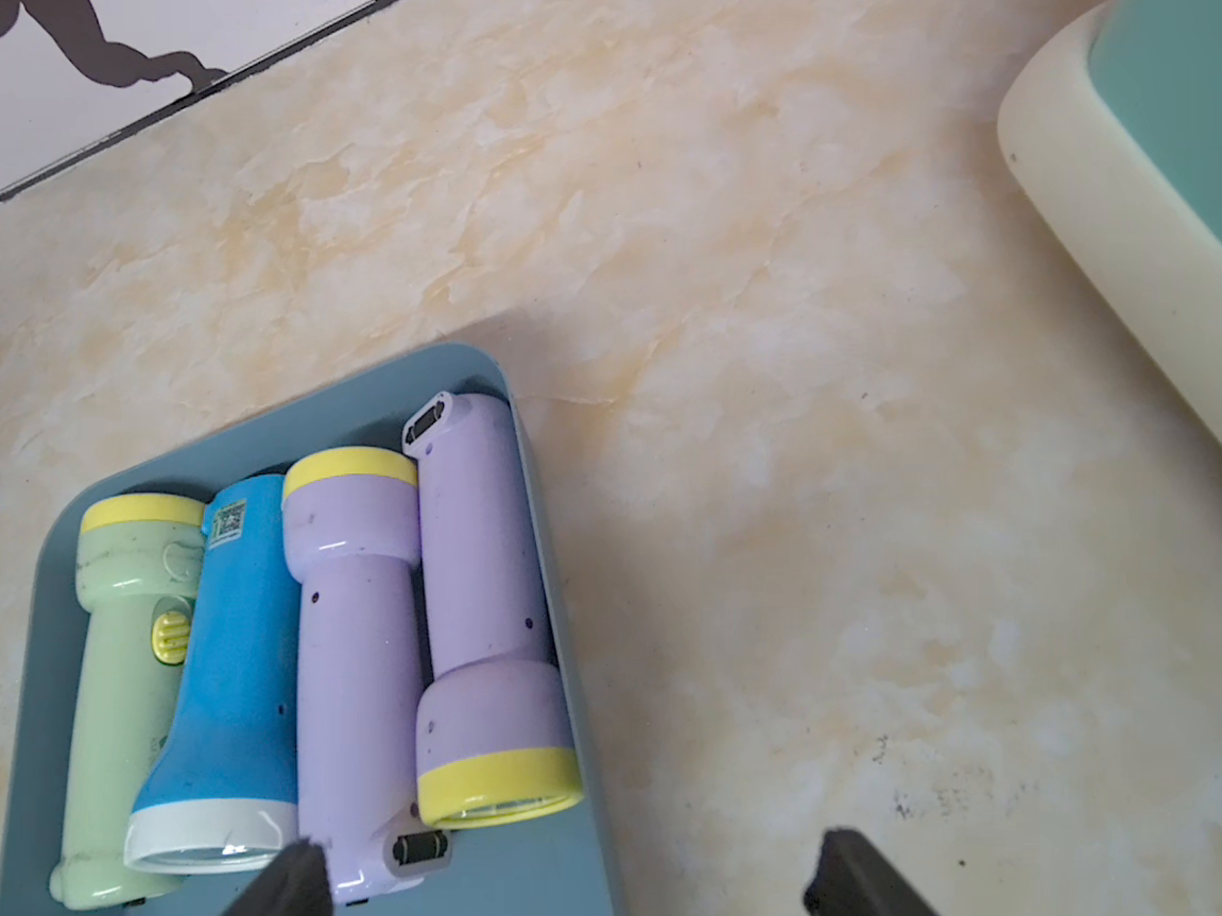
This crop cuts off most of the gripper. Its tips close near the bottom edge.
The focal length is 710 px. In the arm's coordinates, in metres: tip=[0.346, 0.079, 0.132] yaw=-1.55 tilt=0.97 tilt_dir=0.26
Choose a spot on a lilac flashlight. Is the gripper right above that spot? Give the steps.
Lilac flashlight: pixel (354, 504)
Spot straight below the gripper: (715, 876)
Gap right in the picture ~ -0.097 m
Gap up in the picture ~ 0.096 m
Picture right, in the arm's axes = (cos(yaw), sin(yaw)) = (cos(-1.55), sin(-1.55)) = (0.021, -1.000)
Picture up, in the arm's axes = (-sin(yaw), cos(yaw)) = (1.000, 0.021)
Move = gap right * picture right + gap up * picture up = -0.097 * (0.021, -1.000) + 0.096 * (1.000, 0.021) = (0.094, 0.099) m
New position = tip + move = (0.346, 0.079) + (0.094, 0.099) = (0.440, 0.178) m
Length of the move = sqrt(0.094**2 + 0.099**2) = 0.137 m
Lined up (within 0.02 m)? 0.137 >= 0.02, so no
